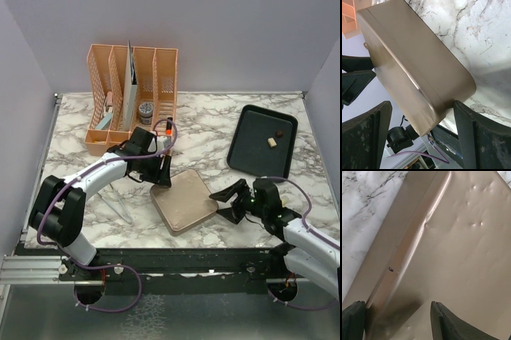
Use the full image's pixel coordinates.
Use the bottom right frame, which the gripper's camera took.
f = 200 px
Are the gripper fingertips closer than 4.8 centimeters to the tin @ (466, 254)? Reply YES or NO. NO
